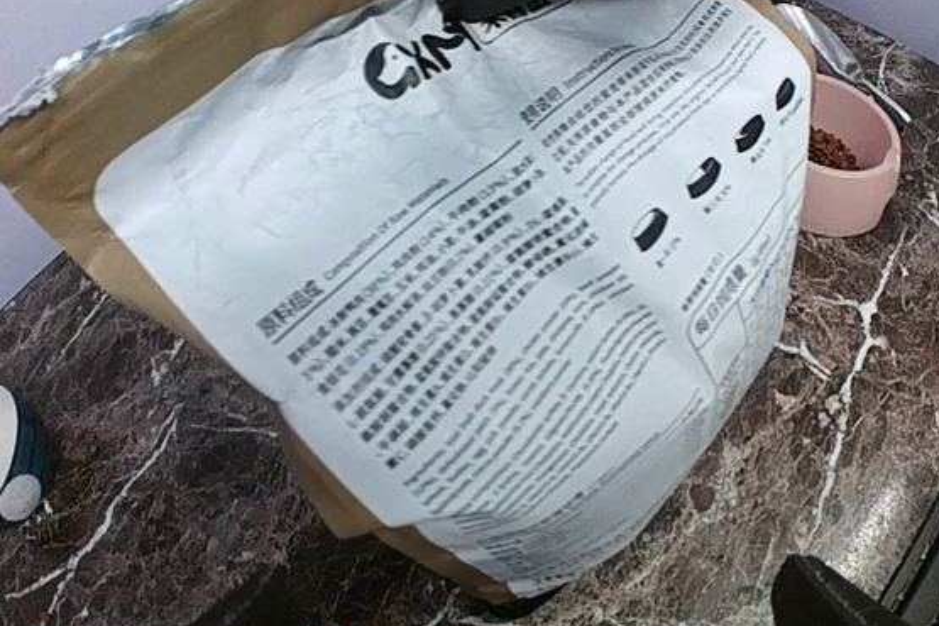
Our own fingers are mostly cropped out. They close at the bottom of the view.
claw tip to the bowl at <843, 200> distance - 40 centimeters.
